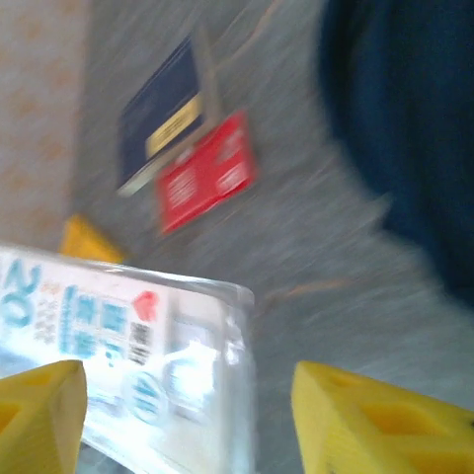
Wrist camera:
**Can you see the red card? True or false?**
true

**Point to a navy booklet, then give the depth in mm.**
column 161, row 113, 481 mm

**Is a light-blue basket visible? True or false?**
false

